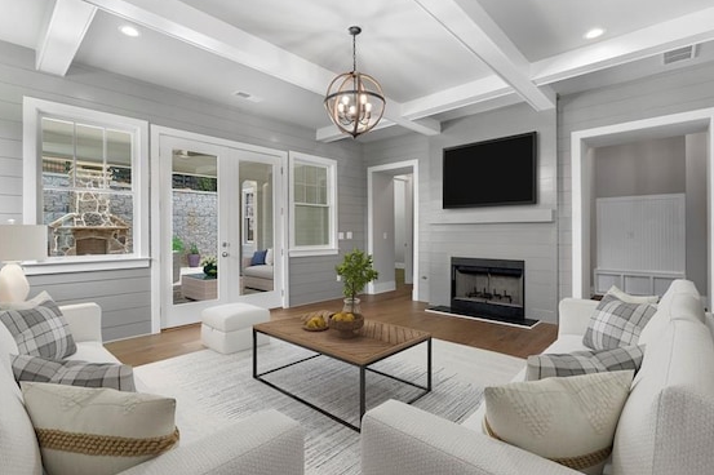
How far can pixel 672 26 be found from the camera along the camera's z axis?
10.4 feet

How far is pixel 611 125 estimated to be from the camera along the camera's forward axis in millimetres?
4463

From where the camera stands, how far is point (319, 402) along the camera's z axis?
257 centimetres

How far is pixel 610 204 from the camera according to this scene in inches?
263

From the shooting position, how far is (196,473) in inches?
34.4

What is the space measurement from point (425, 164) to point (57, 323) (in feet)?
17.6

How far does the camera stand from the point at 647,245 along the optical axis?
624 cm

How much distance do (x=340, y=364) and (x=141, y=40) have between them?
11.0 ft

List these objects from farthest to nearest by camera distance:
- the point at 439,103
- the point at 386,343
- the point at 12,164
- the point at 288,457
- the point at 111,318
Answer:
1. the point at 439,103
2. the point at 111,318
3. the point at 12,164
4. the point at 386,343
5. the point at 288,457

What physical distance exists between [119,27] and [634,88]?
5.26m

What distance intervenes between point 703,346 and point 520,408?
0.59m

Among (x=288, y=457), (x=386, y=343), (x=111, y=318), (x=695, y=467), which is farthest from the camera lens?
(x=111, y=318)

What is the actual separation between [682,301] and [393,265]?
5.84 meters

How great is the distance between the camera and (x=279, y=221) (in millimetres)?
5607

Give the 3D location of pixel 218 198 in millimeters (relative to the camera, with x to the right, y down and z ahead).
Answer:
(-1808, -516, 4801)

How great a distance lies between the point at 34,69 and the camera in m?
3.38

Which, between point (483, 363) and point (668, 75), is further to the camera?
point (668, 75)

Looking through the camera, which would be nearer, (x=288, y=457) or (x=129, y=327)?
(x=288, y=457)

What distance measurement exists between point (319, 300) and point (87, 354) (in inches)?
163

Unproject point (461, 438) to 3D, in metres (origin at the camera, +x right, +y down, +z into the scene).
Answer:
(0.29, 0.56, 1.05)

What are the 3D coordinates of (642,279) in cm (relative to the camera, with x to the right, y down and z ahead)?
(462, 68, 626)

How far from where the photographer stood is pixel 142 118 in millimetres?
4109

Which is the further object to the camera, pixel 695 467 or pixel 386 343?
pixel 386 343
